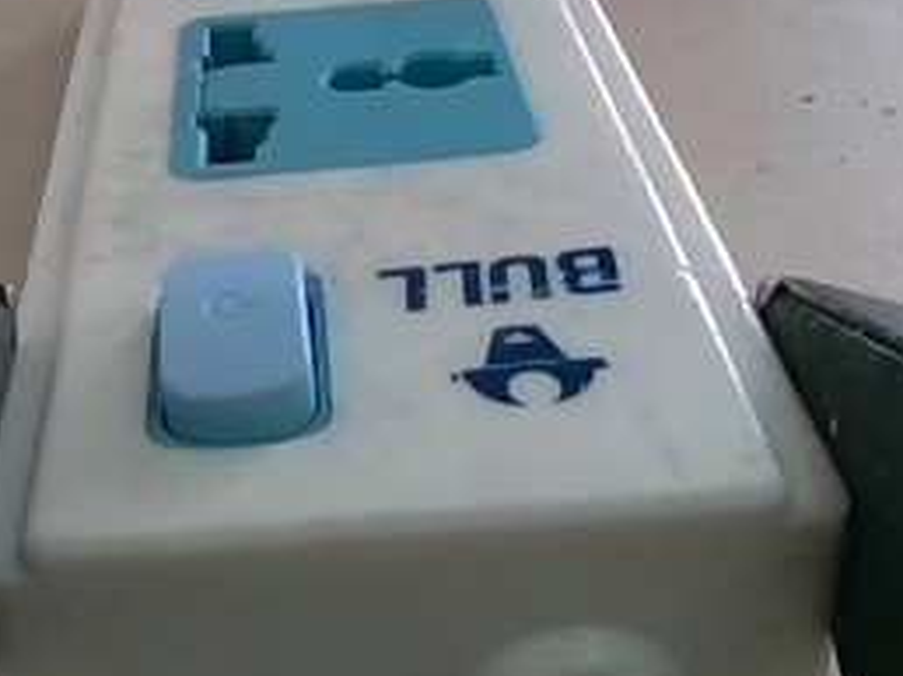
Q: Quick one: depth of the blue switch at pixel (229, 355)?
A: ~9 cm
